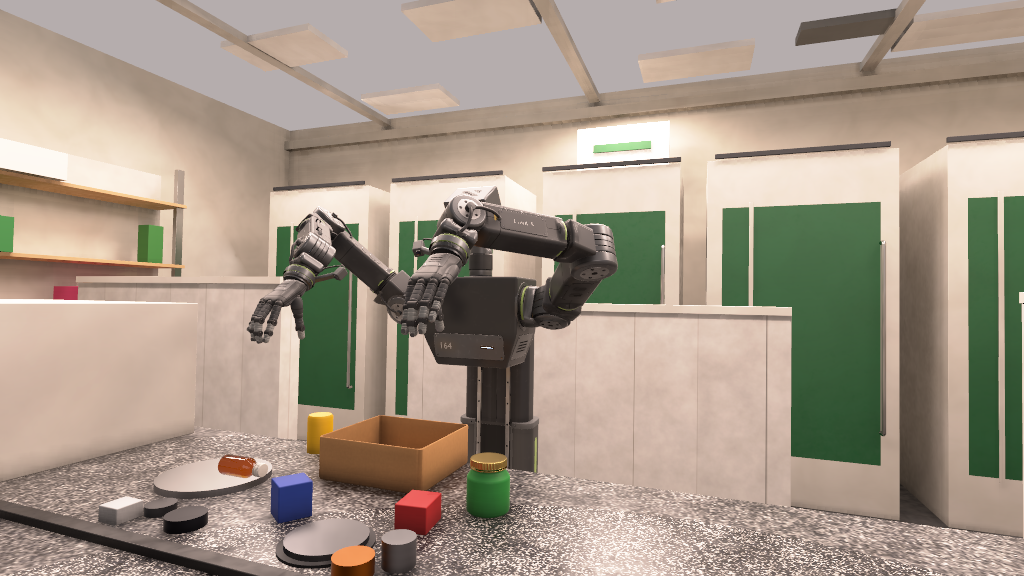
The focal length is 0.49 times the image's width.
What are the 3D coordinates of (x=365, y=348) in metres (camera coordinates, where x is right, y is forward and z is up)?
(-1.203, 4.263, -0.497)

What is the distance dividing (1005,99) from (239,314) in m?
5.55

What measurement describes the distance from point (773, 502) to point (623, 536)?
2.02 meters

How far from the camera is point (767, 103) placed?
4.41 metres

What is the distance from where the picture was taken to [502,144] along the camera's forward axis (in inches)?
206.10

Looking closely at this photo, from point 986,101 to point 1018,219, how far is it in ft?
5.50

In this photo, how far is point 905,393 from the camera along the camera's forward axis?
3535 millimetres

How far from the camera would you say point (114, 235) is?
4122 mm

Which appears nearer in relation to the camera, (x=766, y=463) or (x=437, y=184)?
(x=766, y=463)

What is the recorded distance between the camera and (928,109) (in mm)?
4023

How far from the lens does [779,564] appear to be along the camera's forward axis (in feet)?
2.23

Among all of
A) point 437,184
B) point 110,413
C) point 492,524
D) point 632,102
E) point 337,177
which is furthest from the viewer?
point 337,177

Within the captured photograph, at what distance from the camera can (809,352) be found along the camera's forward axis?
3.17m

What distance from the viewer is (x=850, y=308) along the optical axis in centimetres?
309.8

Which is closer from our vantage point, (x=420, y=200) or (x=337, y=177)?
(x=420, y=200)

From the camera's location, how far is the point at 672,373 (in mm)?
2538

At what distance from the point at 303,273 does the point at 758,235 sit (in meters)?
2.99

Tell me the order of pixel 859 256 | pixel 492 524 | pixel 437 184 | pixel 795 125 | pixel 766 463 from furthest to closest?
pixel 795 125
pixel 437 184
pixel 859 256
pixel 766 463
pixel 492 524

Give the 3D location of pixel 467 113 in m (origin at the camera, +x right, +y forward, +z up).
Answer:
(-0.461, 5.379, 1.809)

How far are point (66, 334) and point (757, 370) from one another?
8.089 feet

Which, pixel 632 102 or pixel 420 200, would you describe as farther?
pixel 632 102

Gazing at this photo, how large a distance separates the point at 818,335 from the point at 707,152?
2.05 meters

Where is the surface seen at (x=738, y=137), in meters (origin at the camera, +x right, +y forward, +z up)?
(1.957, 4.483, 1.300)
